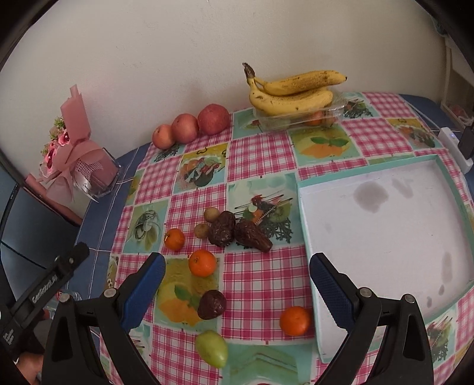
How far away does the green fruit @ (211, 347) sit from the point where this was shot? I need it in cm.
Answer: About 15.8 cm from the camera.
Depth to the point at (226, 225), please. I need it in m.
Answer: It's roughly 0.248 m from the lens.
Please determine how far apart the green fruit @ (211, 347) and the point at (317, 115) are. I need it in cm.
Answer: Around 38.3 cm, point to point.
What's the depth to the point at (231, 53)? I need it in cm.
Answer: Looks like 31.8 cm.
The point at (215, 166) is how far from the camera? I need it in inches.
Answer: That's 13.7 in.
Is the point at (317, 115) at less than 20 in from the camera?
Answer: yep
